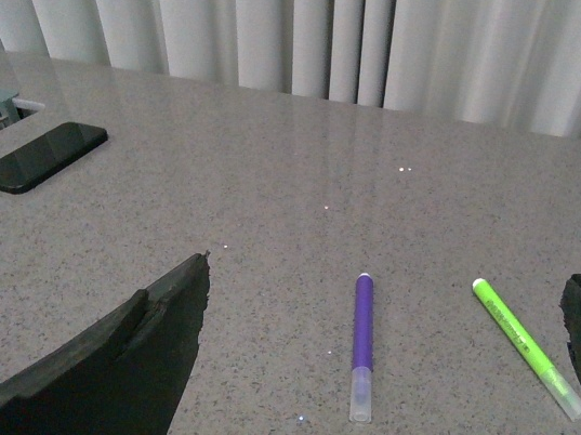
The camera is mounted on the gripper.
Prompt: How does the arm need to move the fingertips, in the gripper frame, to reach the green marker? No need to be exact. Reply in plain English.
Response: In the end effector's own frame, reaching the green marker takes a move of 15 centimetres right, 23 centimetres down and 12 centimetres forward.

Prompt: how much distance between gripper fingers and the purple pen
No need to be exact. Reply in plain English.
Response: Distance from the claw tips to the purple pen is estimated at 25 centimetres.

